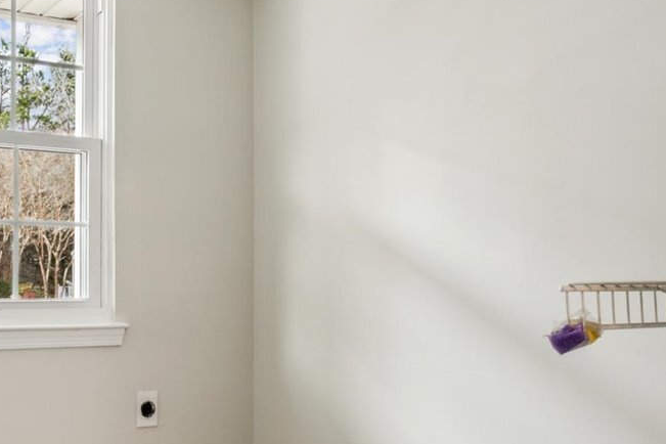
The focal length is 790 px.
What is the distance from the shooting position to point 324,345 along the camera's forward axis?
2655 millimetres

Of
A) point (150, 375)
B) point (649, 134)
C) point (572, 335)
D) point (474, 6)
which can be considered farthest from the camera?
point (150, 375)

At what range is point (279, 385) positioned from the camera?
283 centimetres

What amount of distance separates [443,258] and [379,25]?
77 cm

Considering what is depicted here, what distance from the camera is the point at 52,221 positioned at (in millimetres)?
2566

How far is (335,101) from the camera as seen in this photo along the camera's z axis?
2702mm

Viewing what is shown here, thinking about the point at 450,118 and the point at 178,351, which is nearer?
the point at 450,118

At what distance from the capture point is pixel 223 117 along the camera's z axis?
9.71ft

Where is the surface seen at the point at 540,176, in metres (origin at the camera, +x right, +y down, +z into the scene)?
(0.48, -0.10, 2.08)

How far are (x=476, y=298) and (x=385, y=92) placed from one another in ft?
2.32

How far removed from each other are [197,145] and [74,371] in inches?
36.7

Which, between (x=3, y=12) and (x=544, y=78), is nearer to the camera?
(x=544, y=78)

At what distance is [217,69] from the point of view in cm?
296

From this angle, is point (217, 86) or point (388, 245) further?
point (217, 86)

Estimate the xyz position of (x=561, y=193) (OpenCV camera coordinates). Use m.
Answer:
(0.51, -0.06, 2.04)

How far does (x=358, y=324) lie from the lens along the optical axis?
253 cm

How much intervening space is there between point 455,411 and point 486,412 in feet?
0.34

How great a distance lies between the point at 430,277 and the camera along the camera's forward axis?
2.32 metres

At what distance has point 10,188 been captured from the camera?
8.16 feet

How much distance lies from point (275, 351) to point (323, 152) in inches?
28.7

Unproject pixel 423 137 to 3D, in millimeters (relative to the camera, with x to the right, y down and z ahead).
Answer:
(235, -232, 2388)

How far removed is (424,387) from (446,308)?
24 cm

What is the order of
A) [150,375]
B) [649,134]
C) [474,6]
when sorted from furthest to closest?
[150,375] > [474,6] > [649,134]
